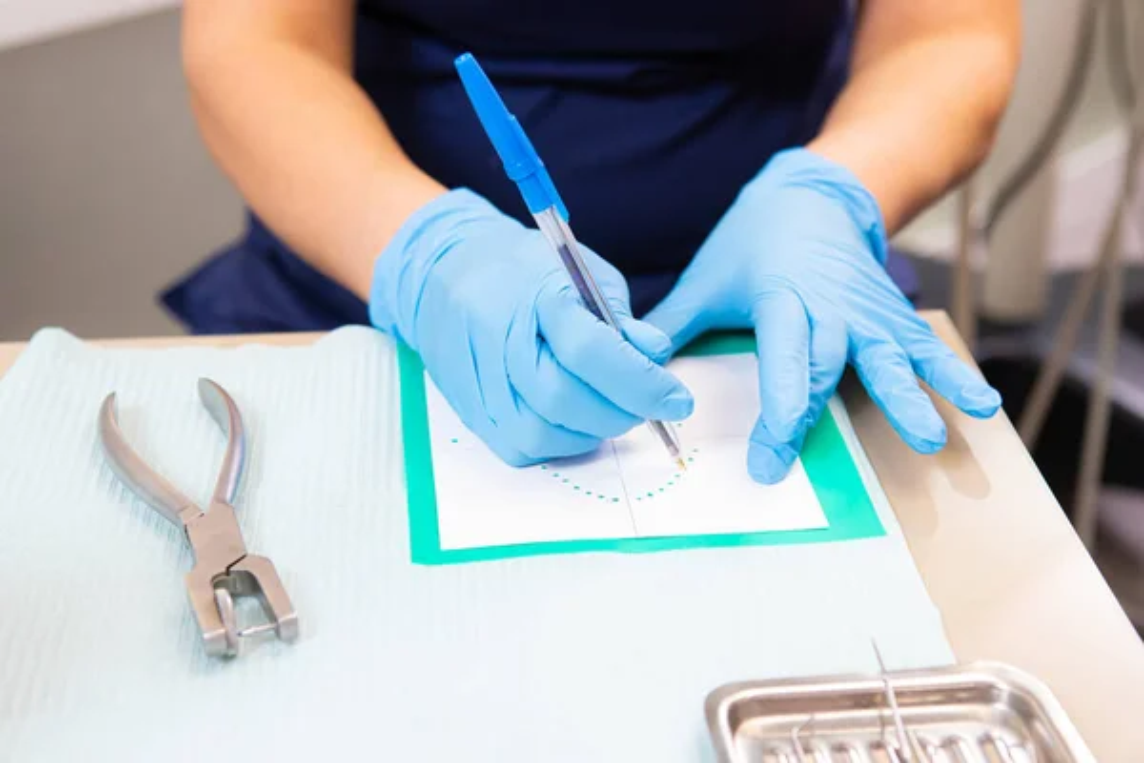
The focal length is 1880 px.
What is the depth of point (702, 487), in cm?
62.9
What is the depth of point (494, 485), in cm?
63.1
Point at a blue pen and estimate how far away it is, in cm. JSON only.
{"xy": [542, 203], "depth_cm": 60.3}
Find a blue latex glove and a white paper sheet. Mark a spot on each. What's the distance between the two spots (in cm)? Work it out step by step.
Blue latex glove: pixel (815, 309), depth ≈ 67.4 cm
White paper sheet: pixel (620, 477), depth ≈ 63.5 cm
Difference in the image plane ≈ 9.2 cm
Depth difference = 67.4 - 63.5 = 3.9 cm
Distance = √(difference in the image plane² + depth difference²) = √(9.2² + 3.9²) = 10.0 cm
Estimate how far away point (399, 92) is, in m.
0.839
